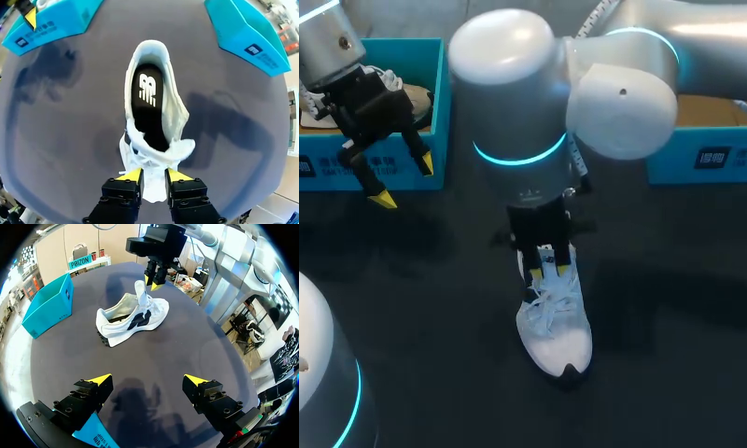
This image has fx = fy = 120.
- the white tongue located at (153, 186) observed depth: 0.16 m.
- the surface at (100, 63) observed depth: 0.25 m.
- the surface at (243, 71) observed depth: 0.30 m.
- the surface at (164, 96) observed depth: 0.21 m.
